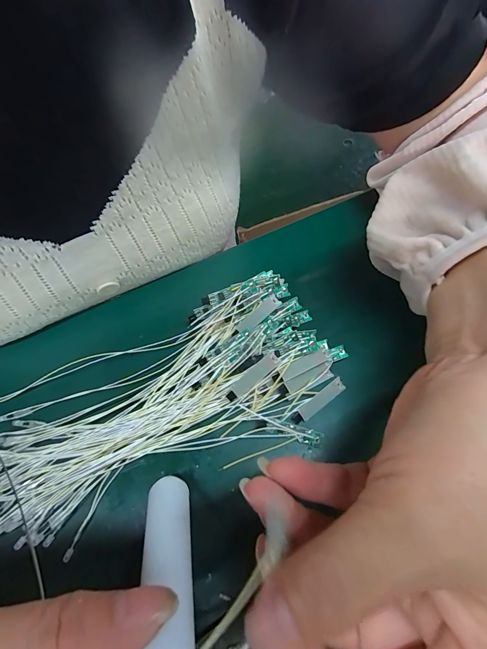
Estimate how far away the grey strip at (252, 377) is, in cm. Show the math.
Edges: (227, 398), (276, 356)
Actual span ≈ 3.6 cm
Apparent span = √((276 − 227)² + (398 − 356)²) = 65 px
Focal length ≈ 330 px
Depth = focal length × actual span ÷ apparent span = 330 × 3.6 ÷ 65 = 18.3 cm
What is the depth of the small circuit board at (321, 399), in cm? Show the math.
Edges: (300, 416), (342, 382)
Actual span ≈ 3.1 cm
Apparent span = √((342 − 300)² + (416 − 382)²) = 54 px
Depth = focal length × actual span ÷ apparent span = 330 × 3.1 ÷ 54 = 18.9 cm
